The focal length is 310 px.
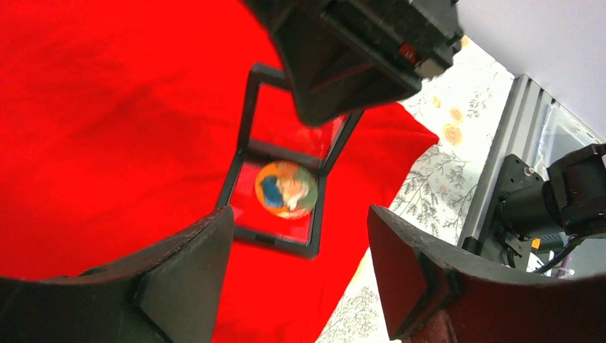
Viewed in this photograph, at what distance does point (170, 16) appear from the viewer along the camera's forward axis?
1.153ft

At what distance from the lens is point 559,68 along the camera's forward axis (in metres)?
0.536

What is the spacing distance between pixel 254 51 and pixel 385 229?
1.055 ft

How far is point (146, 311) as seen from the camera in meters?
0.067

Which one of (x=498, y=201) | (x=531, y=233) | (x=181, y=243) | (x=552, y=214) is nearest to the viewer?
(x=181, y=243)

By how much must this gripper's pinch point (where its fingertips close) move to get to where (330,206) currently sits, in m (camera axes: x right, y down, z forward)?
(0.030, 0.016, 0.180)

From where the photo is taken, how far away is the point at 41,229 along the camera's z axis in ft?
0.781

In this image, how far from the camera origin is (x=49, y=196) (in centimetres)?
24.8

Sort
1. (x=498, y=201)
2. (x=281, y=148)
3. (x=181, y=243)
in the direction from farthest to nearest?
(x=498, y=201) → (x=281, y=148) → (x=181, y=243)

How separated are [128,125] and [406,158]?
0.316 m

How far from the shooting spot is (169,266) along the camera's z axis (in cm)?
7.9

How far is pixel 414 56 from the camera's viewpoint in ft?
0.364

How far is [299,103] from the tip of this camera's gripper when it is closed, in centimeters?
6.1

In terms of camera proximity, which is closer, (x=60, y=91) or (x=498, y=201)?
(x=60, y=91)

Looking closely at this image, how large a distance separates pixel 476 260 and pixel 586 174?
32.2 cm

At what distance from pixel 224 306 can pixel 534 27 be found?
0.636 meters

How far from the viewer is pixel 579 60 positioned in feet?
1.687

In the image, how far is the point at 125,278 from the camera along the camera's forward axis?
61mm

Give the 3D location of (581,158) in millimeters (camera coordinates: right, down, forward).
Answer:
(279, -16, 306)

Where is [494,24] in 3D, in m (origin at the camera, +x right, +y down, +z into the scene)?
(0.337, -0.267, 0.540)

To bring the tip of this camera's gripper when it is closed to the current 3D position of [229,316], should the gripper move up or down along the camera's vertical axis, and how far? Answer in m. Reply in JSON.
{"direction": "down", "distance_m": 0.102}

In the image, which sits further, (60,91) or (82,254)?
(60,91)

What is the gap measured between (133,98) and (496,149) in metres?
0.493

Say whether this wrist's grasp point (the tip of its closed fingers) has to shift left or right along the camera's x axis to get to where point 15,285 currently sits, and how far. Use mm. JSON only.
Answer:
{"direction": "left", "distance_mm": 36}

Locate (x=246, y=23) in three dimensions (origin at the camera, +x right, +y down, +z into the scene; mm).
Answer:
(-74, -191, 385)

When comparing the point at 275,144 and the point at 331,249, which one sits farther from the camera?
the point at 331,249

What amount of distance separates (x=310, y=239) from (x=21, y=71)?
0.304 meters
